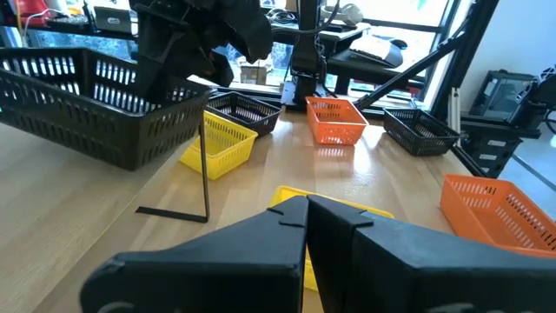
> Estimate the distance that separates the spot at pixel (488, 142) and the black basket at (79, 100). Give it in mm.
approx. 976 millimeters
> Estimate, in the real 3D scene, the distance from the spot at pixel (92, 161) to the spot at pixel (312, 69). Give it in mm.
approx. 612 millimeters
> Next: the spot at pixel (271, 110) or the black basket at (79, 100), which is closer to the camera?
the black basket at (79, 100)
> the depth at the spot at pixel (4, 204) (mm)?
approx. 191 millimeters
